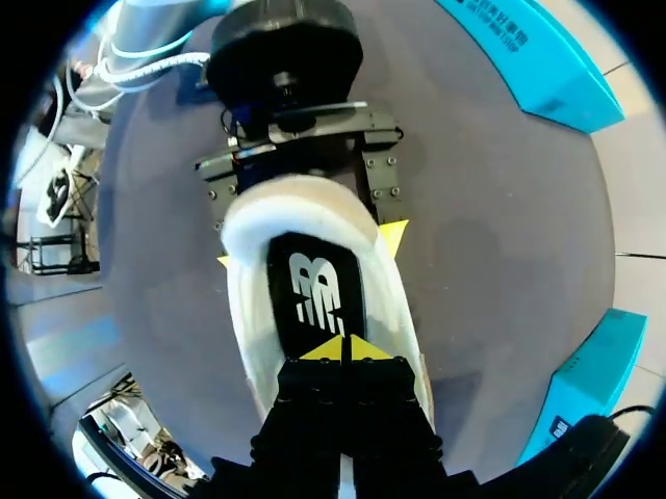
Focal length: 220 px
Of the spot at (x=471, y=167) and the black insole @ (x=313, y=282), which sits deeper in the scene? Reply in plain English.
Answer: In terms of distance to the camera, between the spot at (x=471, y=167) and the black insole @ (x=313, y=282) the larger belongs to the spot at (x=471, y=167).
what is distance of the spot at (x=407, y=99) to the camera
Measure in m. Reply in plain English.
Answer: The camera depth at the spot at (x=407, y=99) is 0.172 metres.
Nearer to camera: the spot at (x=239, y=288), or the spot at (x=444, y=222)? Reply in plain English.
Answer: Between the spot at (x=239, y=288) and the spot at (x=444, y=222), the one that comes first in depth is the spot at (x=239, y=288).
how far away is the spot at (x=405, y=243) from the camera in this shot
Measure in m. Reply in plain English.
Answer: Seen from the camera, the spot at (x=405, y=243) lies at a depth of 0.177 metres.
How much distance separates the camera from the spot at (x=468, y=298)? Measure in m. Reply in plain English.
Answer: Relative to the camera, the spot at (x=468, y=298) sits at a depth of 0.182 metres.
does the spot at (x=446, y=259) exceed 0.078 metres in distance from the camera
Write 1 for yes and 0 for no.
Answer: 1
